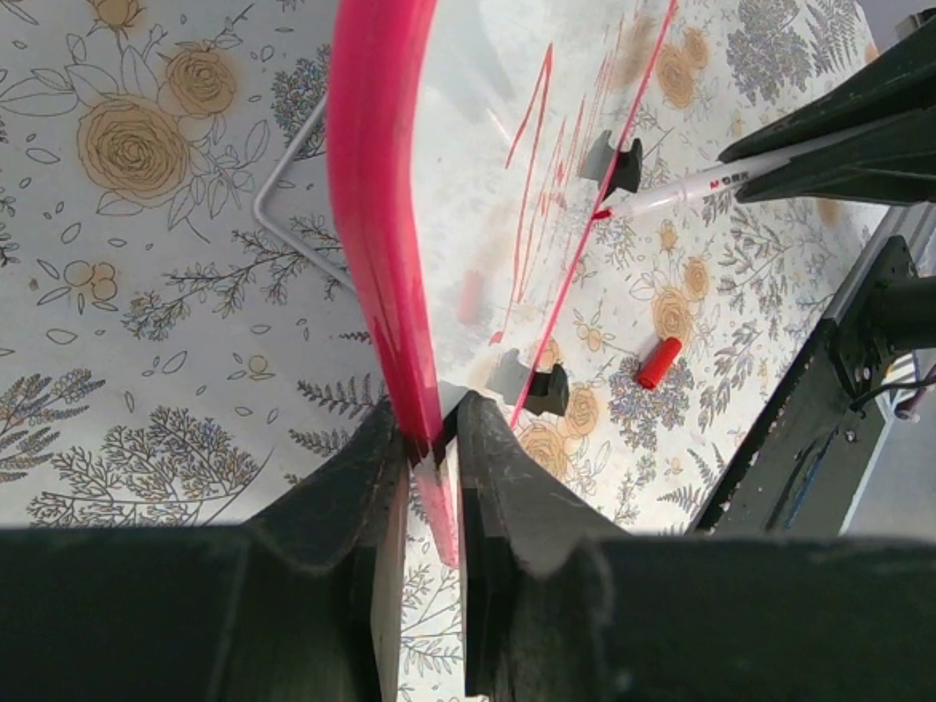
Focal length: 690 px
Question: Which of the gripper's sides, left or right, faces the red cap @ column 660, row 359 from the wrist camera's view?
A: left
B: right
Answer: B

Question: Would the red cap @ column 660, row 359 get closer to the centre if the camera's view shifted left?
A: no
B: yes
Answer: A

